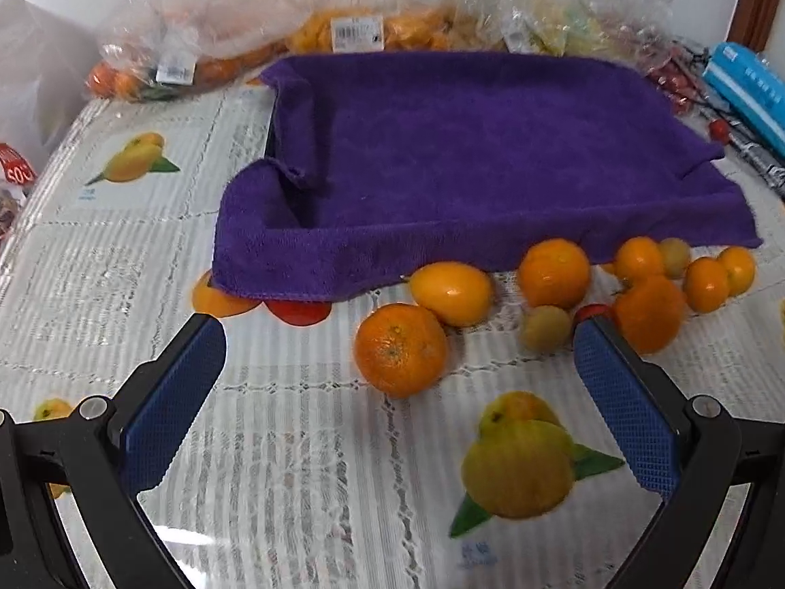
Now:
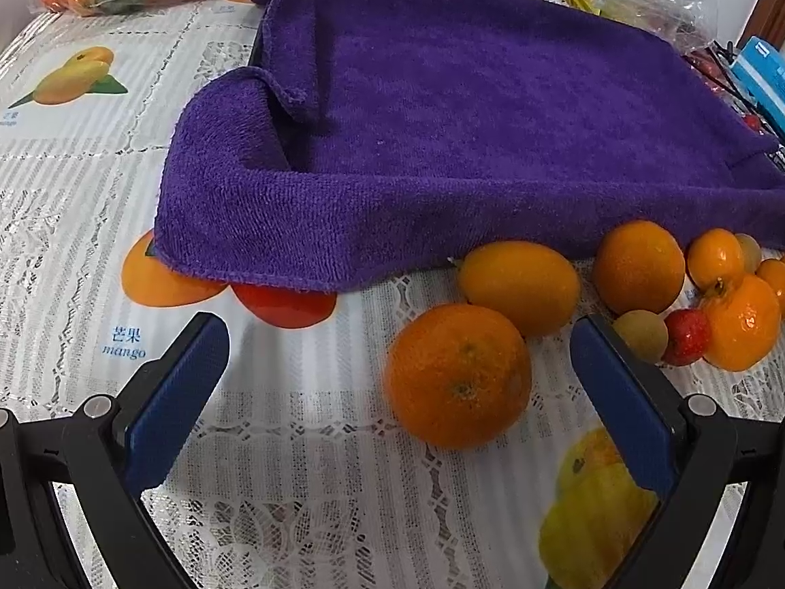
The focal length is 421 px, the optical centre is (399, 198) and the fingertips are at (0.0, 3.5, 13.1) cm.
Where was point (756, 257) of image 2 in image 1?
[683, 257]
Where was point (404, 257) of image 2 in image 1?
[373, 277]
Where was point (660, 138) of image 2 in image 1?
[610, 160]
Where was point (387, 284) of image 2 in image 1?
[365, 295]
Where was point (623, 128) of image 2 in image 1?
[573, 157]
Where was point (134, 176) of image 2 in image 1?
[194, 234]
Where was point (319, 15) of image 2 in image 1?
[318, 98]
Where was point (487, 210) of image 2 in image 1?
[426, 243]
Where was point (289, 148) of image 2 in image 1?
[297, 209]
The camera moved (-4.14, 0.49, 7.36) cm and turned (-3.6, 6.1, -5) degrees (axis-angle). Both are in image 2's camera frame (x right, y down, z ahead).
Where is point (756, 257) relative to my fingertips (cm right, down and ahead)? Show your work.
Match in image 1: (683, 257)
Lens distortion: too large to triangulate
Depth by eye ≈ 16.4 cm
Right of the camera ≈ 19.3 cm
Down from the camera ≈ 3.2 cm
Offset = (right, down, depth) − fingertips = (19.3, 3.2, 16.4) − (0.0, 3.5, 13.1) = (19.3, -0.3, 3.3) cm
Would closing now pinch that exact spot? no
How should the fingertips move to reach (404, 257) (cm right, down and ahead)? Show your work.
Match in image 1: (373, 277)
Lens distortion: small
Without the rotation = (373, 277) rotated by (3.6, -6.1, 5) degrees = (322, 246)
Parallax in x = 322 − 404 = -82 px
Pixels from centre = 322 − 399 = -77 px
Depth = (focal length × move right − pixels from centre × move ahead) / parallax = (421 × (-4.14) − (-77) × 7.36) / (-82) = (-1742.94 − (-566.72)) / (-82) = -1176.22 / (-82) = 14.3 cm
Right of the camera = (x − centre x) × depth / focal length = (404 − 399) × 14.3 / 421 = 0.2 cm
Down from the camera = (y − centre y) × depth / focal length = (257 − 198) × 14.3 / 421 = 2.0 cm
Offset = (right, down, depth) − fingertips = (0.2, 2.0, 14.3) − (0.0, 3.5, 13.1) = (0.2, -1.5, 1.2) cm
Would closing now pinch that exact spot? no
